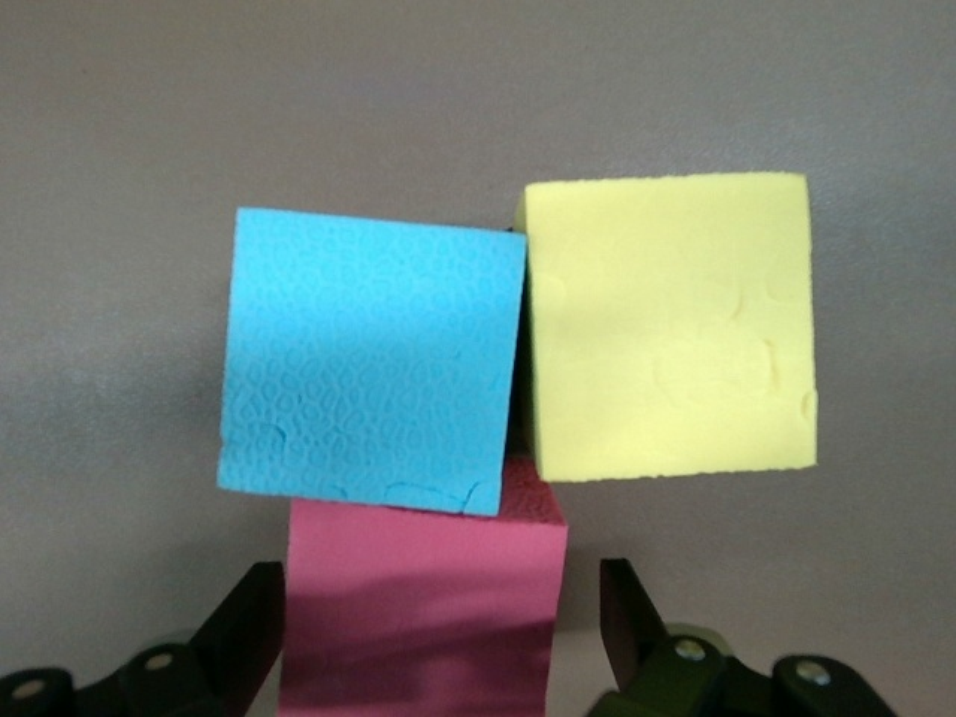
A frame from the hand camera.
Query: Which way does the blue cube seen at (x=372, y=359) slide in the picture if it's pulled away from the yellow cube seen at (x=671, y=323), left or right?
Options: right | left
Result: left
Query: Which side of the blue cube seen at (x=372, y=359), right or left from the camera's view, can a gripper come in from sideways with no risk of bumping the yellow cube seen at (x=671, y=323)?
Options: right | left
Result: left
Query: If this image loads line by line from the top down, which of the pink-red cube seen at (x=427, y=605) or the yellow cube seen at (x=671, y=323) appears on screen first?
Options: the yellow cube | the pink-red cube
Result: the yellow cube
